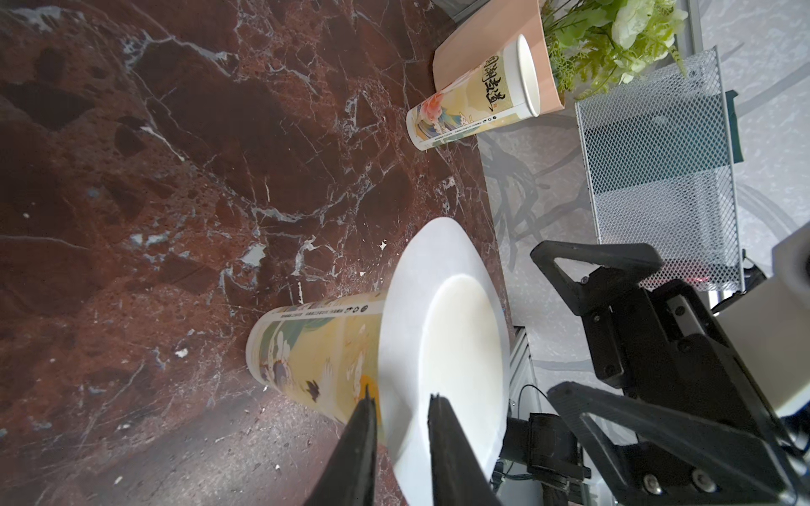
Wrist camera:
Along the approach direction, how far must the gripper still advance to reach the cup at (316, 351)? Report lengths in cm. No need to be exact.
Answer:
Projected onto the approach axis, the distance from the fingertips to the cup at (316, 351) comes to 5 cm.
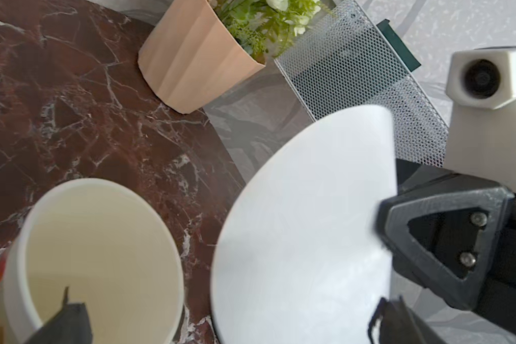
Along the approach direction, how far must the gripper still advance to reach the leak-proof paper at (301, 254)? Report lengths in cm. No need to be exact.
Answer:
Projected onto the approach axis, the distance from the fingertips to the leak-proof paper at (301, 254) comes to 4 cm.
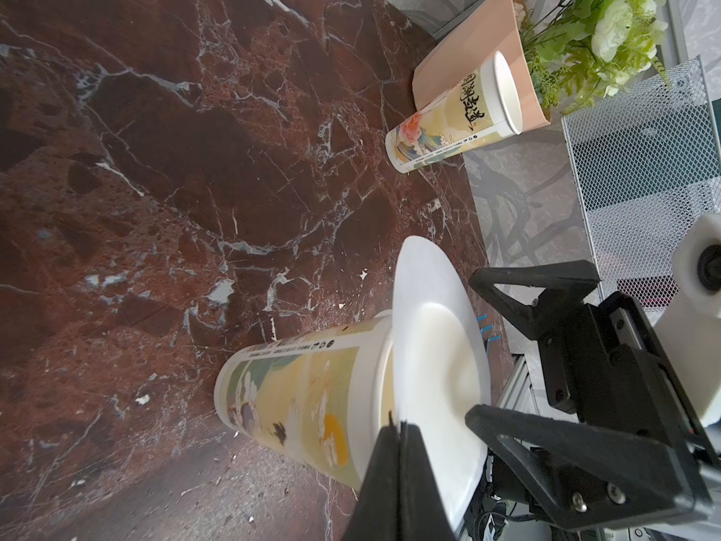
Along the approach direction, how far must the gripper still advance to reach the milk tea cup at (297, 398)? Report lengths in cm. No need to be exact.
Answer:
Projected onto the approach axis, the distance from the fingertips to the milk tea cup at (297, 398) comes to 4 cm.
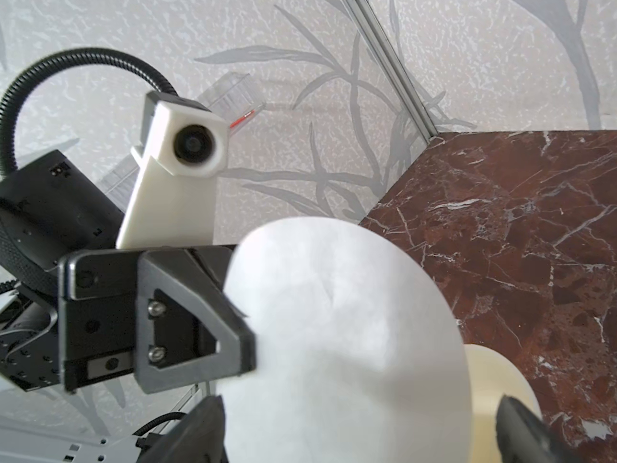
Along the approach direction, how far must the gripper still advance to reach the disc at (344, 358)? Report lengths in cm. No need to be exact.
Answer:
Projected onto the approach axis, the distance from the fingertips to the disc at (344, 358) comes to 2 cm.
